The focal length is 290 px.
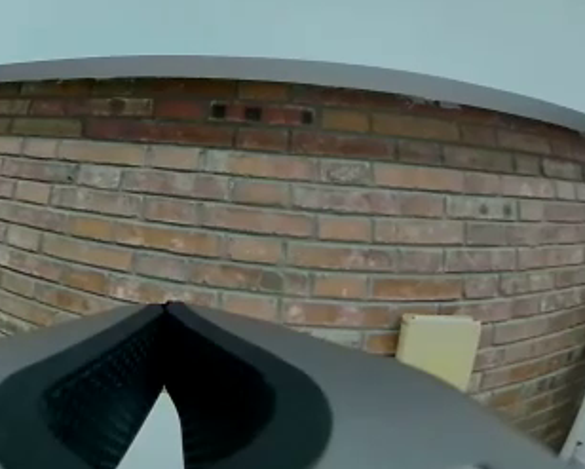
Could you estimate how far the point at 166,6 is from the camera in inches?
15.86

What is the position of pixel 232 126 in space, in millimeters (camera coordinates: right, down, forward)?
(-116, -228, 575)

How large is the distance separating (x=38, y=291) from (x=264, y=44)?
0.731 meters

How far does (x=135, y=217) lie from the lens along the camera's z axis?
1.774 feet

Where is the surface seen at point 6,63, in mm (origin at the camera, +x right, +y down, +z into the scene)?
(-584, -355, 326)

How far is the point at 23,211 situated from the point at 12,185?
0.083 meters

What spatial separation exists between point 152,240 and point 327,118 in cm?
45.8

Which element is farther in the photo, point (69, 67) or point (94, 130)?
point (94, 130)

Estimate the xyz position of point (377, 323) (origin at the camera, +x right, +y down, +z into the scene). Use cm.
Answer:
(18.2, 18.7, 65.1)

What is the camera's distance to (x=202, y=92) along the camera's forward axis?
1.831 ft

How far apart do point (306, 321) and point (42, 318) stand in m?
0.592

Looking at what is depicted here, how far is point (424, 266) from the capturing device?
67.1cm

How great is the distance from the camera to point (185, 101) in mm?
551

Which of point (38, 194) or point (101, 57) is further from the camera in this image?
point (38, 194)

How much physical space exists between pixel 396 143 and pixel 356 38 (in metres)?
0.248

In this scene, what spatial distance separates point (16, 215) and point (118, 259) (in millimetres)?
304

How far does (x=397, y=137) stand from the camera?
65.3 centimetres

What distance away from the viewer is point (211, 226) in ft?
1.887

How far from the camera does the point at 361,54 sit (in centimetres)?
48.4

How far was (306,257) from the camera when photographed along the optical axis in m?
0.616

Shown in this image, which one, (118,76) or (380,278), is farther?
(380,278)
